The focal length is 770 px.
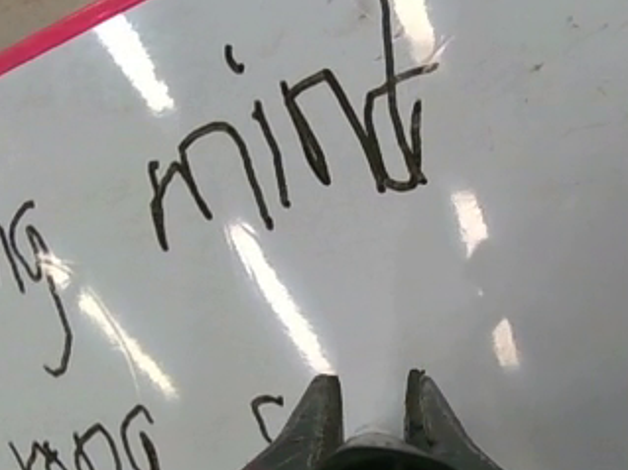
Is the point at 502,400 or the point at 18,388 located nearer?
the point at 502,400

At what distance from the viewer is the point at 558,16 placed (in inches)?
6.46

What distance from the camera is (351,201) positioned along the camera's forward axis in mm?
197

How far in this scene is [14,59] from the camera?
0.777 ft

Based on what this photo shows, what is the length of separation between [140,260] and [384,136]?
0.089 meters

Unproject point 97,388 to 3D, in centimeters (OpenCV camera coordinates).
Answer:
(-6.9, 5.0, 25.4)

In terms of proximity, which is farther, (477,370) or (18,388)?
(18,388)

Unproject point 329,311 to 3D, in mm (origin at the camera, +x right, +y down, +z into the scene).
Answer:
(5, 21, 208)

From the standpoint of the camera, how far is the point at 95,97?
0.227 metres

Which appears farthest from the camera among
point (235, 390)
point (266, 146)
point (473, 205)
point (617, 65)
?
point (235, 390)

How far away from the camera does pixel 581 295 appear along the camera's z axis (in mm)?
172

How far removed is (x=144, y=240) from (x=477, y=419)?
0.361 ft

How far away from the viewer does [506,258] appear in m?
0.179

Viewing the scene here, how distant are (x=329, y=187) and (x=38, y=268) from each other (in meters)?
0.107

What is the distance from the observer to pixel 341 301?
20.6 centimetres

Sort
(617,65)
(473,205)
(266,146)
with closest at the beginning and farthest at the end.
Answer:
(617,65) → (473,205) → (266,146)

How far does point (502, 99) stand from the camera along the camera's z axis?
172 millimetres

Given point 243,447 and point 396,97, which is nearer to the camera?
point 396,97

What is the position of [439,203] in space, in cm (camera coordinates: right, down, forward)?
(3.1, -0.7, 18.5)

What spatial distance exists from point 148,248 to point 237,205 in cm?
3.6

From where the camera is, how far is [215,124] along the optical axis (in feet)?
0.691

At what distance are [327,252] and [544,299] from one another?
0.058 meters
